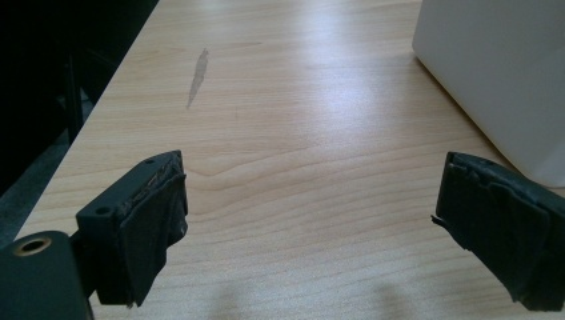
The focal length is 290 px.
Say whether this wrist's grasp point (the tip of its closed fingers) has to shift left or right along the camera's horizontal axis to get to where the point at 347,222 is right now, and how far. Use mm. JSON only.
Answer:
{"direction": "right", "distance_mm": 21}

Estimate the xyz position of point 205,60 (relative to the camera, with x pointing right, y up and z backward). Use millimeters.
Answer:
(-69, 89, -259)

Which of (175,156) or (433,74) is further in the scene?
(433,74)

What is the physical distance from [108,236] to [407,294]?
0.108 m

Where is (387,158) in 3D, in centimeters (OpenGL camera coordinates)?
(6.0, 0.1, -16.7)

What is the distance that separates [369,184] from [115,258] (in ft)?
0.403

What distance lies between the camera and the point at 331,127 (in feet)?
0.617

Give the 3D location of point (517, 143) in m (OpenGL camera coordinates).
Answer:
(0.121, 0.009, -0.148)

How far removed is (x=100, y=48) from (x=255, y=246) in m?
1.415

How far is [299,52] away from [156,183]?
0.716 ft

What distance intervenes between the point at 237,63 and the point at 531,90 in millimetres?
203

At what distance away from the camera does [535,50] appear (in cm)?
13.2

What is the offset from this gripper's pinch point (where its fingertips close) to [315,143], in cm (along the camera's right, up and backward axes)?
(1.0, 1.8, -6.4)

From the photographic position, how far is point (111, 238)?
0.062 metres

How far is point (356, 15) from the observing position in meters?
0.323

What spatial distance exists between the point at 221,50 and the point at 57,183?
0.175 metres

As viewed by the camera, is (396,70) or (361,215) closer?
(361,215)

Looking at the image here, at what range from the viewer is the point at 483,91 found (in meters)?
0.167

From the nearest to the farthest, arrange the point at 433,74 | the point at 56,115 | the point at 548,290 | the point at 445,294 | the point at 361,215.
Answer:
the point at 548,290
the point at 445,294
the point at 361,215
the point at 433,74
the point at 56,115

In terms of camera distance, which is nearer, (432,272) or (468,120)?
(432,272)

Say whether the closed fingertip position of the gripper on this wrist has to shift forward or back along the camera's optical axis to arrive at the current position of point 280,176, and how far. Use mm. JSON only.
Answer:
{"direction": "forward", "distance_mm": 46}

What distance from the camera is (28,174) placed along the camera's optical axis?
102.4cm

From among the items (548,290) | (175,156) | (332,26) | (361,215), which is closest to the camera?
(548,290)

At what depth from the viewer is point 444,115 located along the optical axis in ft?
0.632

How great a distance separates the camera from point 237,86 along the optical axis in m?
0.228

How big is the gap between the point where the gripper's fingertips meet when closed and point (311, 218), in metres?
0.034

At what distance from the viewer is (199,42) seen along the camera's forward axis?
0.289 metres
